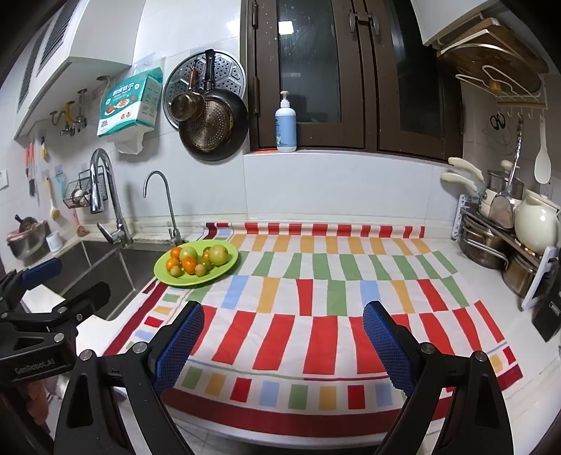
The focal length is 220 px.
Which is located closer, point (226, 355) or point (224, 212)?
point (226, 355)

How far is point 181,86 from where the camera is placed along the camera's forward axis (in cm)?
49.7

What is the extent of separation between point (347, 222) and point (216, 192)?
0.42 meters

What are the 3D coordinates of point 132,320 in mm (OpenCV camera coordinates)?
(-296, 156, 327)

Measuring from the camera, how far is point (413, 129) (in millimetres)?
543

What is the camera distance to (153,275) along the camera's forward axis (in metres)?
0.51

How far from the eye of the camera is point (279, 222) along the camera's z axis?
0.65 metres

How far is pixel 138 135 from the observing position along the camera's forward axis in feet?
1.71

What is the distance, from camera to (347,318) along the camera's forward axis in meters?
0.34

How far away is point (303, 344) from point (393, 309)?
7.19 inches

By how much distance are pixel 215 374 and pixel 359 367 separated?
7.95 inches

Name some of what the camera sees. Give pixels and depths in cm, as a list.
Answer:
- cloth (316,336): 31.3 cm
- plate (230,264): 47.7 cm

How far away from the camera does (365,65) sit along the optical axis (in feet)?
1.55

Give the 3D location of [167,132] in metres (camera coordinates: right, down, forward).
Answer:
(-0.383, -0.359, 0.576)

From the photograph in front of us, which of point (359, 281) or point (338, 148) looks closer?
point (359, 281)

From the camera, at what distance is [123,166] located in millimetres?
643

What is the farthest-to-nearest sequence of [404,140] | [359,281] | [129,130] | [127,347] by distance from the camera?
[404,140]
[129,130]
[359,281]
[127,347]

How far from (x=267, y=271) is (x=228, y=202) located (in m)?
0.30
